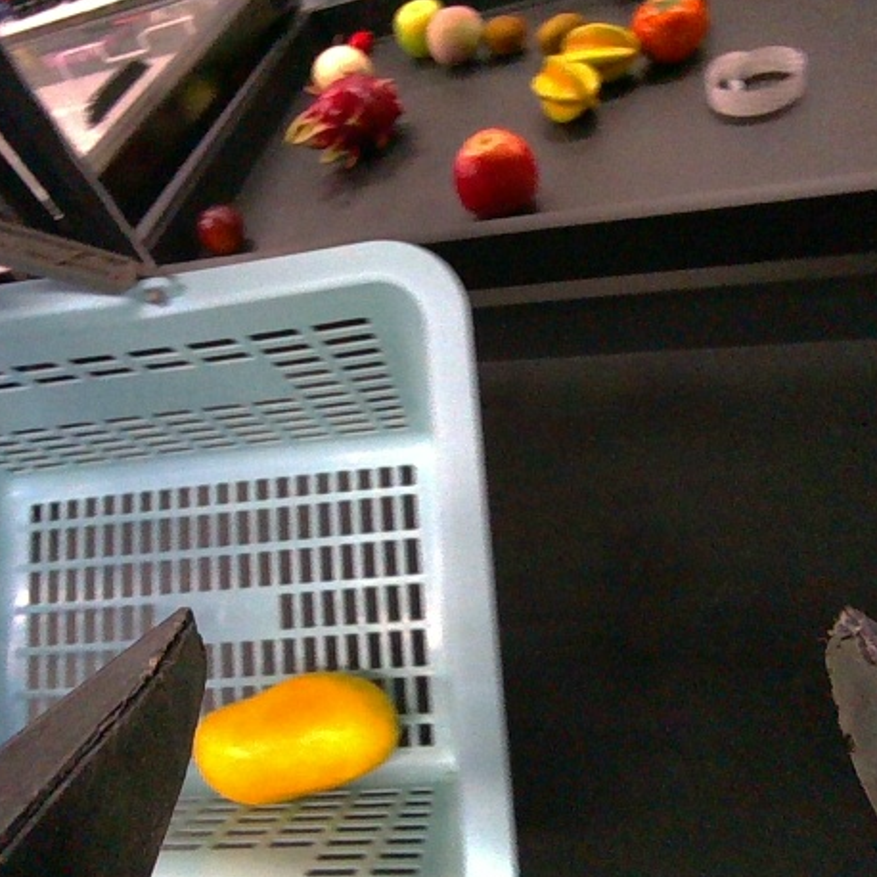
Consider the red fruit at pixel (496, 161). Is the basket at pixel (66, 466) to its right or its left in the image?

left

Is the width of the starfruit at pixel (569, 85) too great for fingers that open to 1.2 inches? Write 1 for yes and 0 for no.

1

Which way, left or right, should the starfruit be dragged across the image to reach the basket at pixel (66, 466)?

left

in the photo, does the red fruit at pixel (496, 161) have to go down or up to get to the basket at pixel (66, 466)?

down

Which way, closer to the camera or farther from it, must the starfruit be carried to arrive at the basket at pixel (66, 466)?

closer

